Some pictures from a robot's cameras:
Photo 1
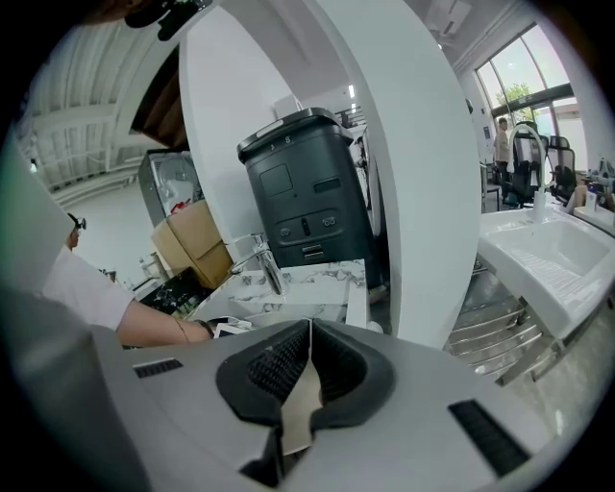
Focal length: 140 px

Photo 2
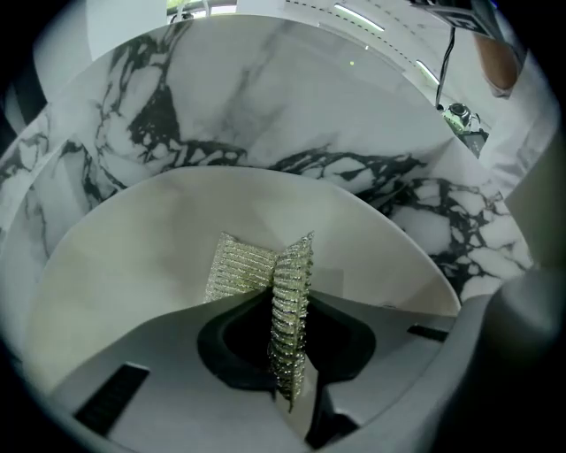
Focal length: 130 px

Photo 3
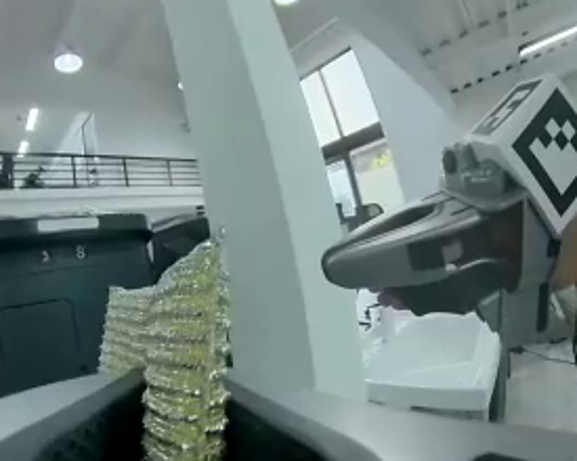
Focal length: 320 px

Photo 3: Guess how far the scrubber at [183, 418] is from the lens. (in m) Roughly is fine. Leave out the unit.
0.08

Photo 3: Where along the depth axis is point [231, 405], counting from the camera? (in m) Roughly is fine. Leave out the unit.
0.08

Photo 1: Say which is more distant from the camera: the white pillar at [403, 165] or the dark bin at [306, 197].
dark bin

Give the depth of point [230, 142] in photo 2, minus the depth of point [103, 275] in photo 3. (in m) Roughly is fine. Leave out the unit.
-0.55

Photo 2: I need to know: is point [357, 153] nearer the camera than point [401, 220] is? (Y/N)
Y

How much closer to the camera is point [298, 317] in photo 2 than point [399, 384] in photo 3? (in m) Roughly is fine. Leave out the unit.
0.73

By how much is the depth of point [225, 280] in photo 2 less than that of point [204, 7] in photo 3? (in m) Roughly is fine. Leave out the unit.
0.61

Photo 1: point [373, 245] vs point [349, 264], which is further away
point [373, 245]

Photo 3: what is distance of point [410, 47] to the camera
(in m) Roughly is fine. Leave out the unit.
3.21

